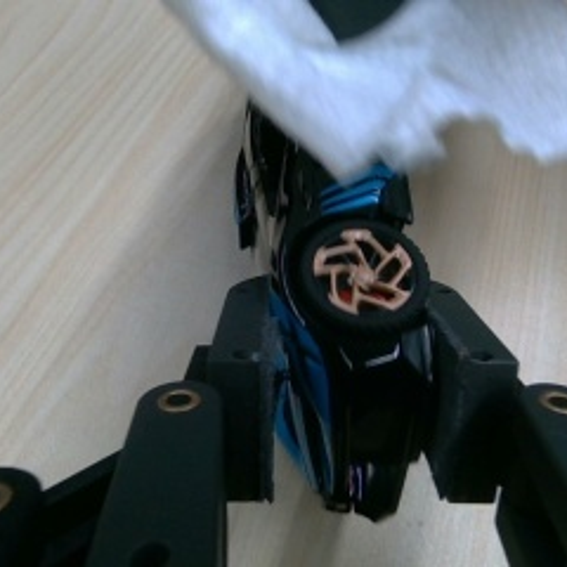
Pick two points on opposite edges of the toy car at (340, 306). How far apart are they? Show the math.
Physical size ~ 2.5 cm
Endpoints: (278, 318), (429, 290)
Apparent size = sqrt((429 - 278)**2 + (318 - 290)**2) = 154 px
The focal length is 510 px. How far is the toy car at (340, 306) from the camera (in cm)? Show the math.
Depth = focal length * physical size / apparent size = 510 * 2.5 / 154 = 8.3 cm
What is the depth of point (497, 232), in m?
0.171
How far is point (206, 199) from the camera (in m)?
0.175
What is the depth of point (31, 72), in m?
0.207
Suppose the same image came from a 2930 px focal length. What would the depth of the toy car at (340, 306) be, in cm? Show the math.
Depth = focal length * physical size / apparent size = 2930 * 2.5 / 154 = 47.6 cm
